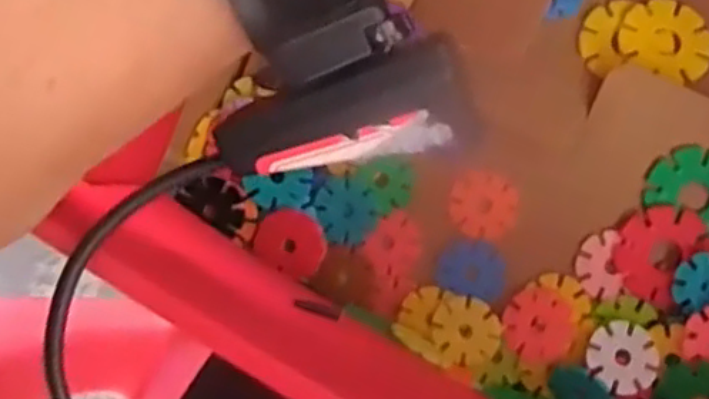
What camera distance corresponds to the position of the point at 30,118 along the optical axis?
0.698ft

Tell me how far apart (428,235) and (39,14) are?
235 mm

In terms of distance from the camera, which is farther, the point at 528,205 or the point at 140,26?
the point at 528,205

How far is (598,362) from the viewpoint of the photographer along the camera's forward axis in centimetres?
37.7

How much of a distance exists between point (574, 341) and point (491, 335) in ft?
0.12

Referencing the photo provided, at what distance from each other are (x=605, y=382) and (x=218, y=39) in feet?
0.78

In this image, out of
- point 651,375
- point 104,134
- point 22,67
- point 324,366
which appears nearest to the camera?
point 22,67

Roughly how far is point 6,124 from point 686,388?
29.3 cm

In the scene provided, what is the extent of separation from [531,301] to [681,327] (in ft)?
0.22

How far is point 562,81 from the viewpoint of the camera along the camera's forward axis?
0.39 metres

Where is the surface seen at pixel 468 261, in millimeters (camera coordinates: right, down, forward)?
(52, 28, 400)

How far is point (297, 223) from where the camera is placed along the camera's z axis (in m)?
0.41

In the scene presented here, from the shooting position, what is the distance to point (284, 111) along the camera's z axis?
0.25 metres

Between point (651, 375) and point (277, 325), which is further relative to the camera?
point (651, 375)

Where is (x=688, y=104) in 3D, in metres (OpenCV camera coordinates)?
(0.147, -0.042, 0.374)

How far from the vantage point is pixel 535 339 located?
1.276ft

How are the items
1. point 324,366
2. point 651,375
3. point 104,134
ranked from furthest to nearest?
1. point 651,375
2. point 324,366
3. point 104,134

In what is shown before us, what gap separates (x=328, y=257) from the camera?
418 mm

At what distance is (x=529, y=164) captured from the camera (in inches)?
15.45

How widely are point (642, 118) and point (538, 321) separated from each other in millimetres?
101

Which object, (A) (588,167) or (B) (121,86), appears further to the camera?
(A) (588,167)

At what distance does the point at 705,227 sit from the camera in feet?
1.24

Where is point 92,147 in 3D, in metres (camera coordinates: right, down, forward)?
(-0.065, -0.013, 0.231)
